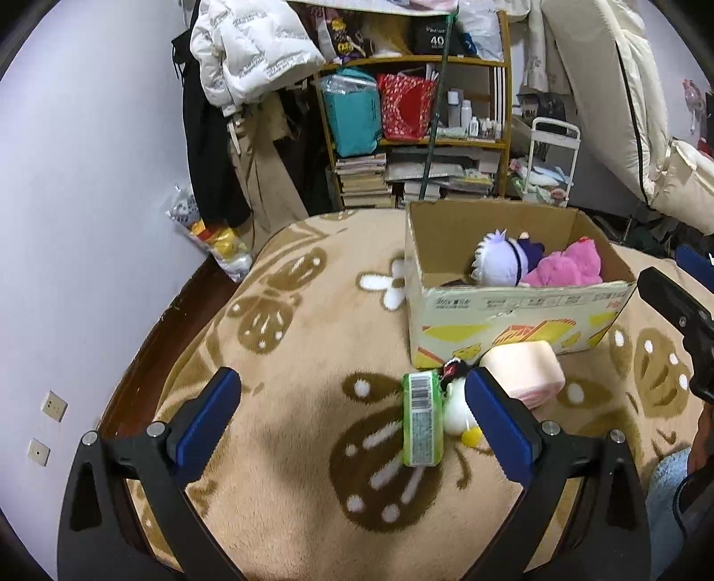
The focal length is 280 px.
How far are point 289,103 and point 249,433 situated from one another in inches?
44.60

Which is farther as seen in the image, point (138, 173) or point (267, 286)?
point (138, 173)

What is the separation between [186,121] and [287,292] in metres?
0.826

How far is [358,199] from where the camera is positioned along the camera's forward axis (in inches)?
42.35

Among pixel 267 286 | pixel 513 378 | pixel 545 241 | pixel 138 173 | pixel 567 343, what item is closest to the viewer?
pixel 513 378

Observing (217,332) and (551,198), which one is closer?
(217,332)

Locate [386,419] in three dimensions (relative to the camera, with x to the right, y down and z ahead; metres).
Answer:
(0.031, 0.119, 0.235)

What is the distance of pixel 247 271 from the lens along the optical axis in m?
1.127

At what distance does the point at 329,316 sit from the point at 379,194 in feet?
2.736

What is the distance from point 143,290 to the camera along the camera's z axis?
0.851m

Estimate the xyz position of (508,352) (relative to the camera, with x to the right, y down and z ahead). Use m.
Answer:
(0.141, 0.056, 0.217)

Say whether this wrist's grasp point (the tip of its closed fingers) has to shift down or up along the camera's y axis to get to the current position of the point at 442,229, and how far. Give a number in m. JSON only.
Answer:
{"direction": "up", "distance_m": 0.106}

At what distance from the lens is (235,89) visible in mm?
557

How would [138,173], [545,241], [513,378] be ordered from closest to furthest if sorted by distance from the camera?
[513,378], [545,241], [138,173]

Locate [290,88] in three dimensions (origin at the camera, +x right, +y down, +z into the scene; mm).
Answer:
(-211, -678, 725)

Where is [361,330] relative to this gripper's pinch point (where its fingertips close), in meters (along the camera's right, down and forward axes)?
(0.009, 0.010, 0.182)

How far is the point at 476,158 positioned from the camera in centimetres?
94.0

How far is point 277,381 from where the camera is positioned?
0.286 metres

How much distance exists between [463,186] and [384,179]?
31.8 centimetres

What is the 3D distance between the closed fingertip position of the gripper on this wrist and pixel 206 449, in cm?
7.9

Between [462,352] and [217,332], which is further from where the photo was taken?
[217,332]

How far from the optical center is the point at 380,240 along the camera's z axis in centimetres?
43.4

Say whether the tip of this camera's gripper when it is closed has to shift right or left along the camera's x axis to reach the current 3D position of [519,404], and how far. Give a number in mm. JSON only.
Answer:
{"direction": "right", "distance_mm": 57}

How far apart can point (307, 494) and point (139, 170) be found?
1112 millimetres

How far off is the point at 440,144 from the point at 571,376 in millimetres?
917

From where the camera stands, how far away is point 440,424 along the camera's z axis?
18.6 cm

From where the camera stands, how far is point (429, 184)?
101.5 centimetres
